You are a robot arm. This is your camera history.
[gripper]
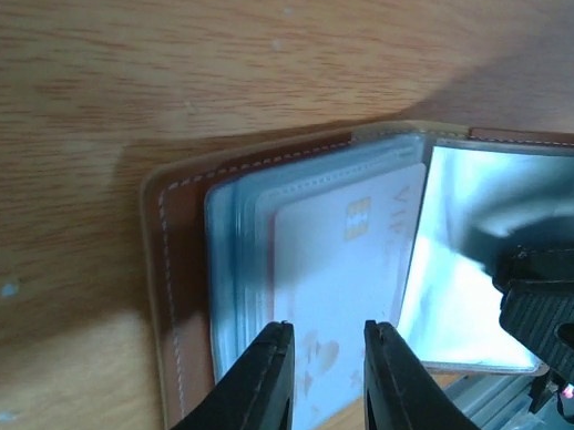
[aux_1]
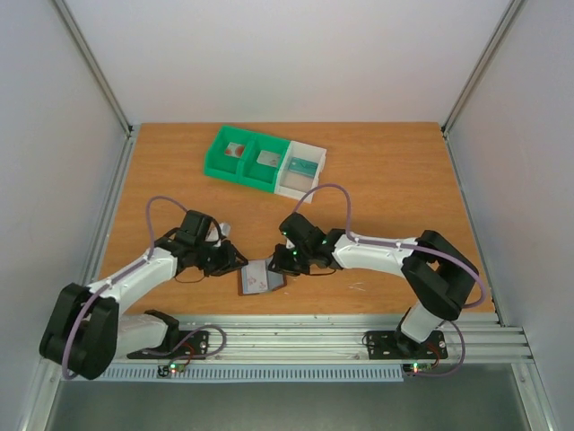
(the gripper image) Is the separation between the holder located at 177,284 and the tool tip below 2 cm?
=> no
